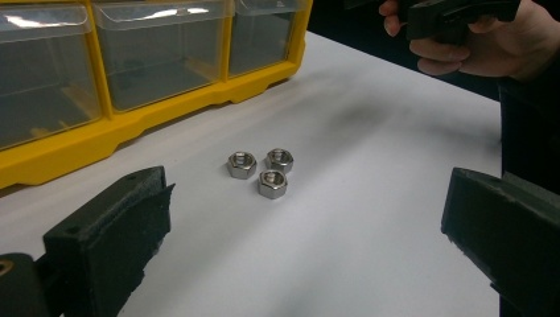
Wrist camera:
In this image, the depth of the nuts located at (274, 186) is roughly 21.6 cm.
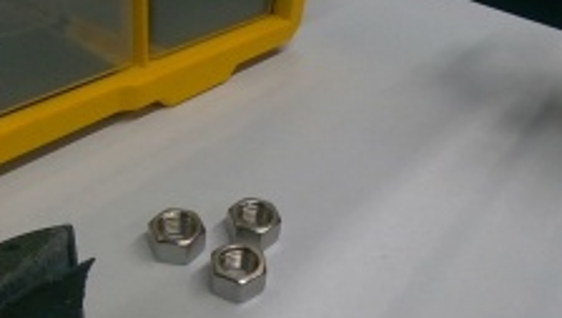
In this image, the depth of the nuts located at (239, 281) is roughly 20.0 cm.
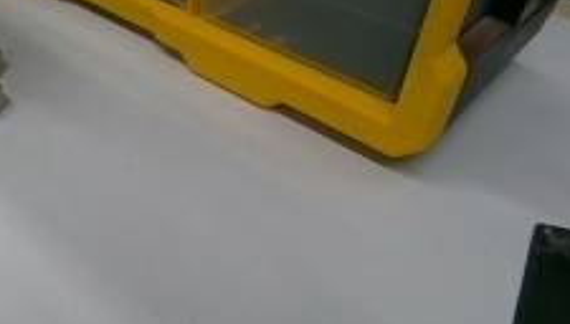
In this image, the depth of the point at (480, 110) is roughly 29.6 cm.
